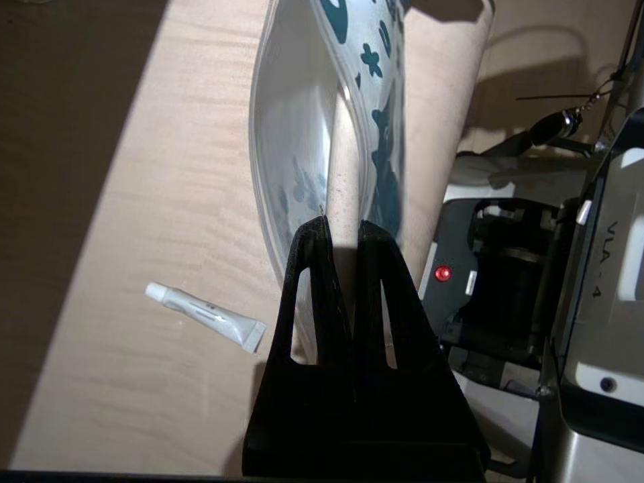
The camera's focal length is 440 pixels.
Question: Is the spot at pixel (x=592, y=402) in excess of 50 cm from the lens? Yes or no?
Answer: no

Question: Is the spot at pixel (x=215, y=76) in excess of 10 cm from the lens? Yes or no?
Answer: yes

Question: Is the spot at pixel (x=119, y=441) in excess of 40 cm from the lens? Yes or no?
Answer: no

Question: Is the spot at pixel (x=144, y=143) in excess of 50 cm from the lens? Yes or no?
Answer: no

Question: Is the spot at pixel (x=638, y=383) in excess of 50 cm from the lens? Yes or no?
Answer: no

Question: Is the spot at pixel (x=537, y=232) in excess of 30 cm from the lens? Yes or no?
Answer: yes

